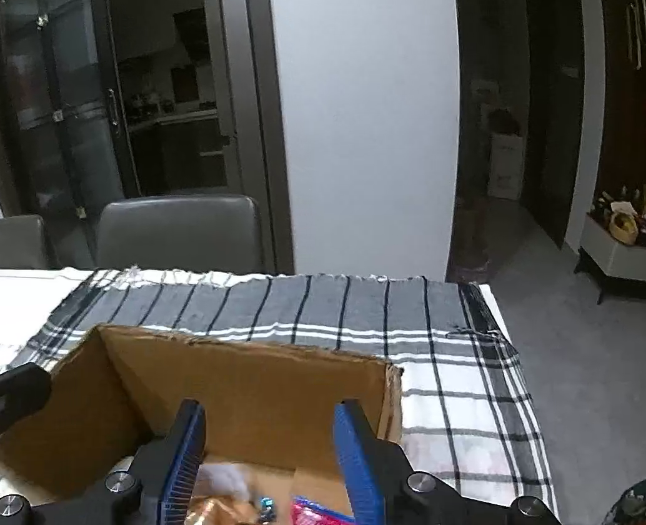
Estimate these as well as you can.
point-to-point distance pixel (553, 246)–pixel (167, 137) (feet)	10.9
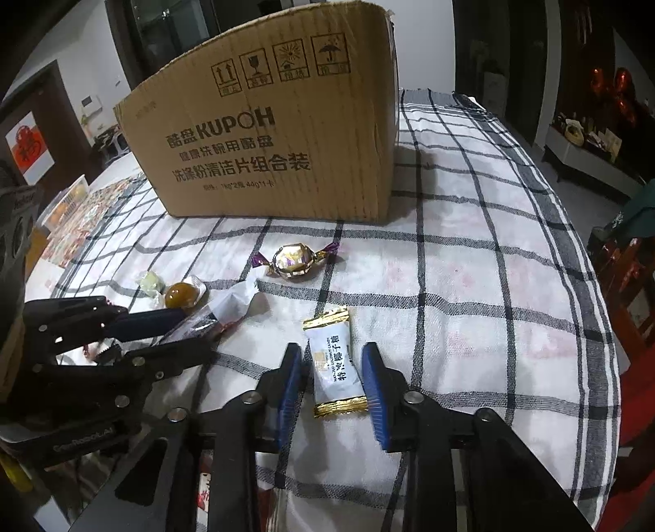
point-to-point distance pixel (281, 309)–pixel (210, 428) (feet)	0.3
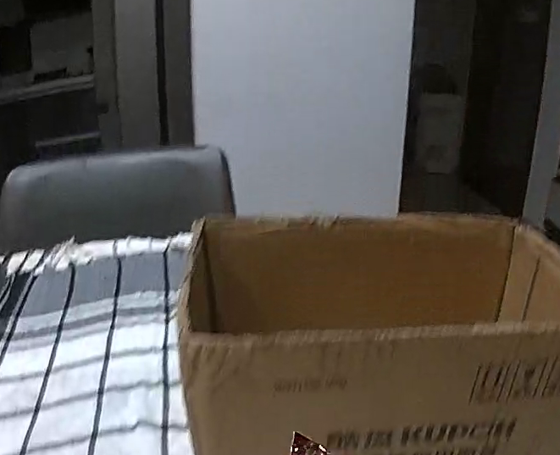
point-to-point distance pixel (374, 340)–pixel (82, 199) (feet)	2.1
